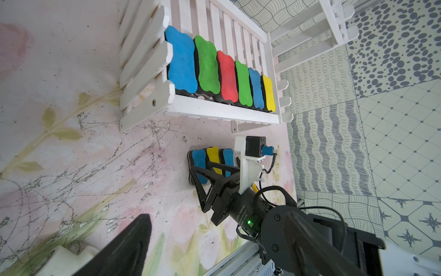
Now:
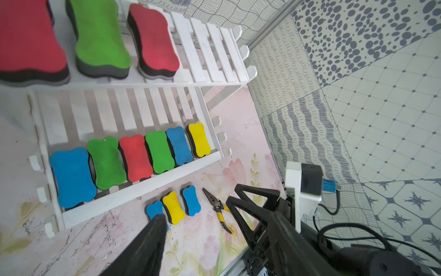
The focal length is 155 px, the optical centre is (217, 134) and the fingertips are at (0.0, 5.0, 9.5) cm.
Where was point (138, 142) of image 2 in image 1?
[230, 63]
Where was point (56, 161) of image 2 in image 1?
[170, 34]
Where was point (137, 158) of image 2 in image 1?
[228, 77]
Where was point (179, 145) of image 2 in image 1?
[256, 88]
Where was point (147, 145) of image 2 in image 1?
[236, 72]
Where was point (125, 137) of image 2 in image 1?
[221, 52]
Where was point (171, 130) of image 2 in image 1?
[252, 71]
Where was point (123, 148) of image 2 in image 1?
[220, 61]
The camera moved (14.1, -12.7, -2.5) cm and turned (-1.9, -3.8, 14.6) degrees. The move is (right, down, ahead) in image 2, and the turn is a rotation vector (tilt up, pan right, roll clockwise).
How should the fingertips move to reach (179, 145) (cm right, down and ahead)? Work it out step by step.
In image 1: (256, 88)
Lens distortion: small
With the camera's turn undone = (256, 88) rotated by (1.9, 3.8, -14.6) degrees = (254, 72)
Parallax in x = 254 - 179 = 75 px
Pixels from centre = 254 - 217 = 37 px
Depth = (focal length * move right - pixels from centre * move ahead) / parallax = (155 * 14.1 - 37 * (-2.5)) / 75 = (2185.5 - (-92.5)) / 75 = 2278 / 75 = 30.4 cm
Right of the camera ~ -7.5 cm
Down from the camera ~ 1.9 cm
From the fingertips = (right, down, depth) - fingertips = (-7.5, 1.9, 30.4) - (0.0, 5.0, 9.5) = (-7.5, -3.1, 20.9) cm
Between the fingers? no
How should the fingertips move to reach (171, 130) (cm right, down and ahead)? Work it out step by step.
In image 1: (252, 71)
Lens distortion: small
With the camera's turn undone = (252, 71) rotated by (1.9, 3.8, -14.6) degrees = (245, 56)
Parallax in x = 245 - 171 = 74 px
Pixels from centre = 245 - 217 = 28 px
Depth = (focal length * move right - pixels from centre * move ahead) / parallax = (155 * 14.1 - 28 * (-2.5)) / 74 = (2185.5 - (-70)) / 74 = 2255.5 / 74 = 30.5 cm
Right of the camera = (x - centre x) * depth / focal length = (171 - 217) * 30.5 / 155 = -9.1 cm
Down from the camera = (y - centre y) * depth / focal length = (130 - 134) * 30.5 / 155 = -0.8 cm
From the fingertips = (right, down, depth) - fingertips = (-9.1, -0.8, 30.5) - (0.0, 5.0, 9.5) = (-9.1, -5.8, 21.0) cm
Between the fingers? no
